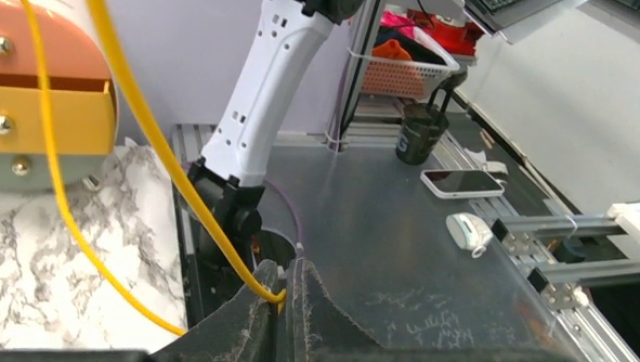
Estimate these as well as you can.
Find the depth of the surface at (8, 37). Give it in centimeters. Round it. Don't use digits.
fifty-one centimetres
Depth reading at the surface at (156, 67), in centimeters? Round it. Don't use digits.
seventy-six centimetres
Looking at this photo, what's the depth of the surface at (233, 79), in centimeters? Round it. Don't use digits.
eighty-one centimetres
Estimate the camera's range to the surface at (403, 240). Give it in centimeters. Round it. Don't use digits.
seventy-three centimetres
